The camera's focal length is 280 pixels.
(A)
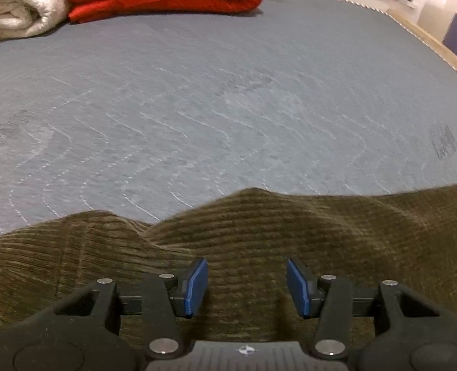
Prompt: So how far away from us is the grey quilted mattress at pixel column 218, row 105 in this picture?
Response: ~44.0cm.

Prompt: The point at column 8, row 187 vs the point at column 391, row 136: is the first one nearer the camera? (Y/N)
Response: Y.

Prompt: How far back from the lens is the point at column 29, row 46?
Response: ~59.0cm.

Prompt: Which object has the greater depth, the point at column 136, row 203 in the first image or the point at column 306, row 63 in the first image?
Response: The point at column 306, row 63 in the first image.

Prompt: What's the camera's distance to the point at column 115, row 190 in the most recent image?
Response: ~31.3cm.

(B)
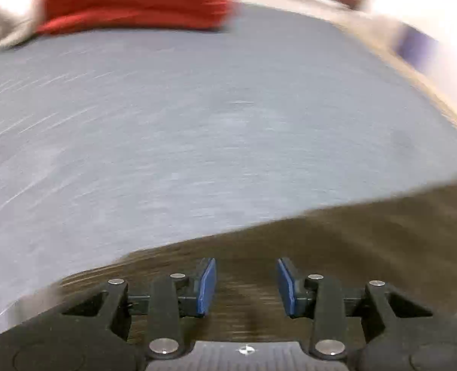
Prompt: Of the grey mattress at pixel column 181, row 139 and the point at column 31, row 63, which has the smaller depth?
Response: The grey mattress at pixel column 181, row 139.

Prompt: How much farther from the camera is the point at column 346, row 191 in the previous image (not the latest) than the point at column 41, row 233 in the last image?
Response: 7.9cm.

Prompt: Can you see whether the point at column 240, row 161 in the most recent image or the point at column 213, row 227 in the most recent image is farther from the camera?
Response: The point at column 240, row 161 in the most recent image.

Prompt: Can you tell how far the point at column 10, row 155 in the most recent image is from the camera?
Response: ~33.1cm.

